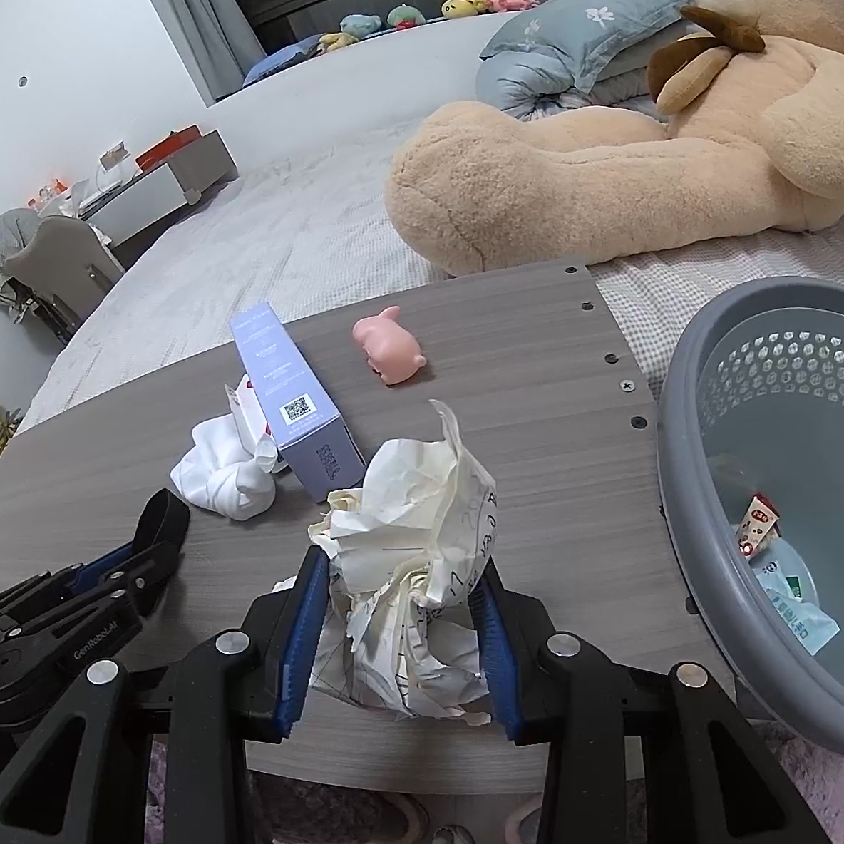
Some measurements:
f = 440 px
Of the crumpled paper wad and the pink toy pig, which is a longer way from the camera?
A: the crumpled paper wad
B: the pink toy pig
B: the pink toy pig

Grasp planning: width of the pink toy pig?
0.029 meters

If I drew a straight line from the pink toy pig at pixel (x=390, y=349) to the crumpled paper wad at pixel (x=415, y=581), how long would it be?
A: 0.161 meters
B: 0.086 meters
C: 0.302 meters
A: 0.161 meters

